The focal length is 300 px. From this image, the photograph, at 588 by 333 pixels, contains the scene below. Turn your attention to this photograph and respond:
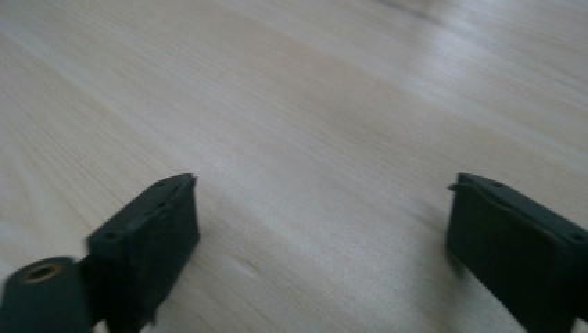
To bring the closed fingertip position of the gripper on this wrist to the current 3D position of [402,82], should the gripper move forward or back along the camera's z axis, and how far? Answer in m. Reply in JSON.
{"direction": "forward", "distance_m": 0.023}

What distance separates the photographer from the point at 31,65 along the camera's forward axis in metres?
0.141

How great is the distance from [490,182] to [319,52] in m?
0.098

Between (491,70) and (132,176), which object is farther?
(491,70)

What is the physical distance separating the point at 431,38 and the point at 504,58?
0.034 meters

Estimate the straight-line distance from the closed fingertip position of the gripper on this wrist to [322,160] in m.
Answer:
0.010

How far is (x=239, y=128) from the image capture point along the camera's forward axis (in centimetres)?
12.4

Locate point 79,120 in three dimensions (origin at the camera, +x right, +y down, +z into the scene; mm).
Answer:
(-91, -20, 127)

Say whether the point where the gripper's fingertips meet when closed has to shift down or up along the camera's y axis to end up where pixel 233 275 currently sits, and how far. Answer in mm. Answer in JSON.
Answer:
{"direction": "down", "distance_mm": 29}

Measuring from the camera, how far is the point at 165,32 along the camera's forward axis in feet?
0.499

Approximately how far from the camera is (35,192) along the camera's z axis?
4.38 inches

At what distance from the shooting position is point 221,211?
0.353 feet

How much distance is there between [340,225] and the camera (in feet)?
0.344

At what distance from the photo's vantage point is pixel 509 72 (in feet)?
0.451

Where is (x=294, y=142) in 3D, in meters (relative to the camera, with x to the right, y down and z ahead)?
(0.000, -0.010, 0.121)

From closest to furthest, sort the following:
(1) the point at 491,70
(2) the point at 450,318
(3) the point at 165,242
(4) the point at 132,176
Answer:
(3) the point at 165,242 → (2) the point at 450,318 → (4) the point at 132,176 → (1) the point at 491,70

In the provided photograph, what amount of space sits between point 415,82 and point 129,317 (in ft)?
0.439

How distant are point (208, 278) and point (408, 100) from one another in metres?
0.106

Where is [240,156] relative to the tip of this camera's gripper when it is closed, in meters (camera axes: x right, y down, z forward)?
(-0.029, -0.011, 0.006)

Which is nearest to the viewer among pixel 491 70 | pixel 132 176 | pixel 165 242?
pixel 165 242

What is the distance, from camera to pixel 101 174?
11.5cm

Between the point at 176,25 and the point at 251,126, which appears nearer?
the point at 251,126

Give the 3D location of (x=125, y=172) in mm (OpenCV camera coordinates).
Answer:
(-64, 2, 115)

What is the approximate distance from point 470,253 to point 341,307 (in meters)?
0.040

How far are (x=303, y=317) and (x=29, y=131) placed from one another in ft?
0.432

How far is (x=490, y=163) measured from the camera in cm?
11.6

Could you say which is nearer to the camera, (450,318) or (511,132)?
(450,318)
